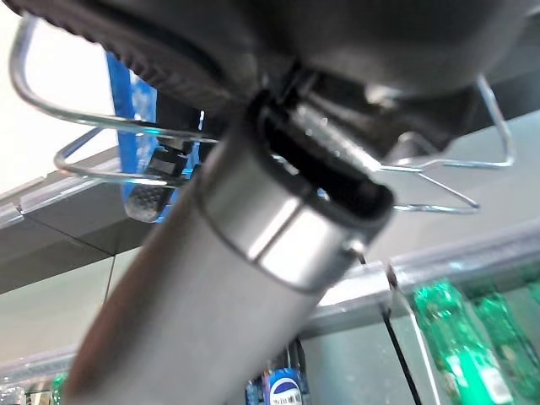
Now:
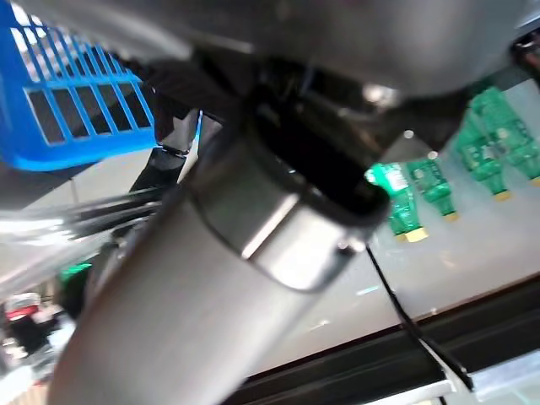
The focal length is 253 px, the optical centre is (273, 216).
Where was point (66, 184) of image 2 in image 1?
[104, 262]
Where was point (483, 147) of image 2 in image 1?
out of view
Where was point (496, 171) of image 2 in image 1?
out of view
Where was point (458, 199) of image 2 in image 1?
out of view
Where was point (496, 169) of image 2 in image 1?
out of view
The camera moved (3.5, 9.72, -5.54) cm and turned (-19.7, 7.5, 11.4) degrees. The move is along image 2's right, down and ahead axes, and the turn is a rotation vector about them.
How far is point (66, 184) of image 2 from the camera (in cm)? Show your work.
Same point in image 1: (104, 262)
Lens distortion: small
With the camera's turn undone = (104, 262) rotated by (19.7, -7.5, -11.4) degrees = (62, 213)
Parallax in y = 213 - 184 = 29 px
Pixels from centre = 213 - 216 = -3 px
Depth = (focal length · move down - pixels from centre · move ahead) / parallax = (253 · 9.72 - (-3) · (-5.54)) / 29 = (2459.16 - 16.62) / 29 = 2442.54 / 29 = 84.2 cm
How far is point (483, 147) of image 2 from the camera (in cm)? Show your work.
Same point in image 1: out of view, so can't triangulate
Estimated depth ≈ 51.2 cm
